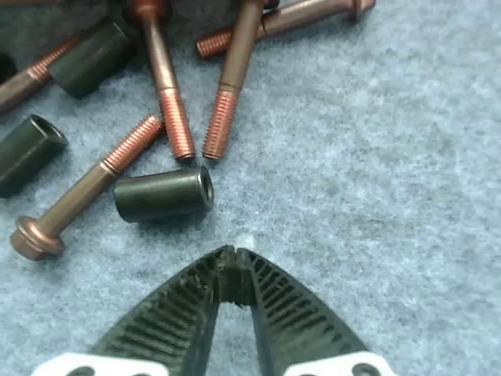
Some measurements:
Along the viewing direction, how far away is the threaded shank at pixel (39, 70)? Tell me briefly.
The threaded shank at pixel (39, 70) lies at roughly 0.154 metres from the camera.
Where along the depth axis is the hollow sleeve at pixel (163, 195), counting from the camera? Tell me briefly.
Measured from the camera, the hollow sleeve at pixel (163, 195) is 0.131 metres away.
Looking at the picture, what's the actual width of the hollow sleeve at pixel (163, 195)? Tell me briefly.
The hollow sleeve at pixel (163, 195) is roughly 0.017 metres across.
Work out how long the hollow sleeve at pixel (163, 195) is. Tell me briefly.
In real life, the hollow sleeve at pixel (163, 195) is about 0.037 metres long.
